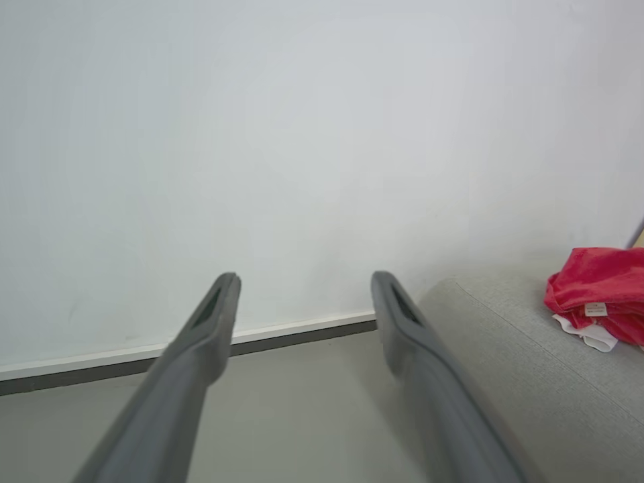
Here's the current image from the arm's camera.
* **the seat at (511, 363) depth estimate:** 48.7 cm.
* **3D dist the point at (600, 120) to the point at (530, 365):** 87.7 cm.
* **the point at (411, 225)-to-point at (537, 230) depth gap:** 26.0 cm.
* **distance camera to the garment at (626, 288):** 43.2 cm.
